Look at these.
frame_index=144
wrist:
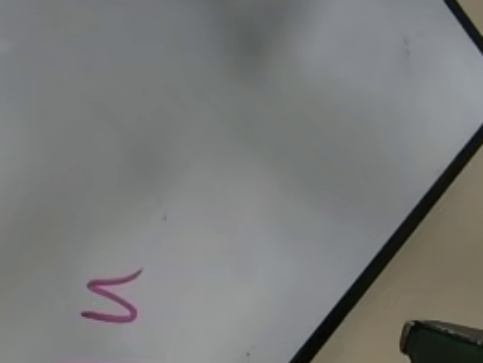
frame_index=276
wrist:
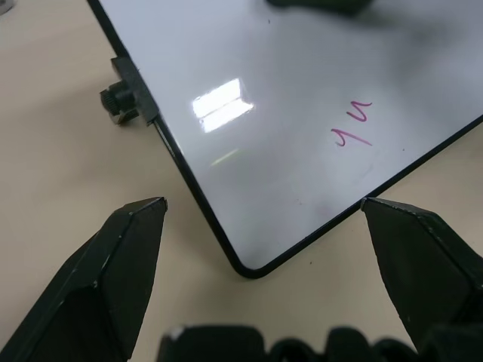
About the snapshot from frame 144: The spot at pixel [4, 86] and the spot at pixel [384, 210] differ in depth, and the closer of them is the spot at pixel [4, 86].
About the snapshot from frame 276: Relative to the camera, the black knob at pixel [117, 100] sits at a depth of 13.2cm.
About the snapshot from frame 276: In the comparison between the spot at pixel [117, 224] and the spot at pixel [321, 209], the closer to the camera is the spot at pixel [117, 224].
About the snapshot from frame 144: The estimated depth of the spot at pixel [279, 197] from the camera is 20.5cm.
